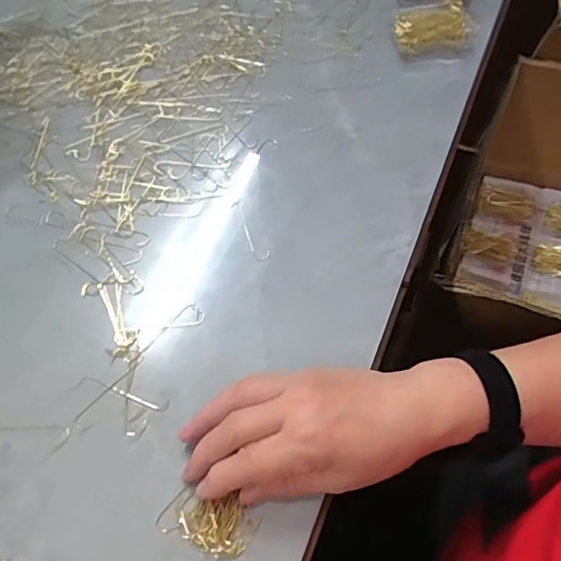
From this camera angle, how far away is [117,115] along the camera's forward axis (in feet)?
1.69

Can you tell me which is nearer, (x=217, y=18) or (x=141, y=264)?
(x=141, y=264)

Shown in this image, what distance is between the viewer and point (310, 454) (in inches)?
11.63

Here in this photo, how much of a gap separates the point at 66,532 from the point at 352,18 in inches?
20.82

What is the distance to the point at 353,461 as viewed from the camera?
30.1 cm

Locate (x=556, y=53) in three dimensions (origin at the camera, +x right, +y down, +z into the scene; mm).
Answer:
(343, -282, 680)

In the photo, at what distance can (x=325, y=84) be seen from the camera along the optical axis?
526 millimetres

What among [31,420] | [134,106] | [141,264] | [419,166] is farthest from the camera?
[134,106]

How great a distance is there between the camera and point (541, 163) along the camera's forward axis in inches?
28.73

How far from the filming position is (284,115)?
1.659ft

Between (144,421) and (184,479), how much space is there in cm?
4.8

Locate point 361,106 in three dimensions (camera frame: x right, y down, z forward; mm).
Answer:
(73, -156, 497)

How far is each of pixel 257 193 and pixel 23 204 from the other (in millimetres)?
192

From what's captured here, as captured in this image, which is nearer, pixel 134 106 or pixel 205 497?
pixel 205 497

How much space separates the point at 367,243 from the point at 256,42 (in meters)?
0.26

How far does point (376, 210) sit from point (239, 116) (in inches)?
6.24

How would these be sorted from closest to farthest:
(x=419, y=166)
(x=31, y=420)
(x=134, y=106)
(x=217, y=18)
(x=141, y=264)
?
(x=31, y=420), (x=141, y=264), (x=419, y=166), (x=134, y=106), (x=217, y=18)

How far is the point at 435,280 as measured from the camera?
19.70 inches

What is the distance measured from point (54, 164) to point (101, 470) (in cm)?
27.2

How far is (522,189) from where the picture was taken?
772mm

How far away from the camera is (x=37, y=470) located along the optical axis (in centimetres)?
34.6

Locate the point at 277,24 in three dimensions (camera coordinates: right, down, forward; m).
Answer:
(-0.003, -0.262, 0.576)
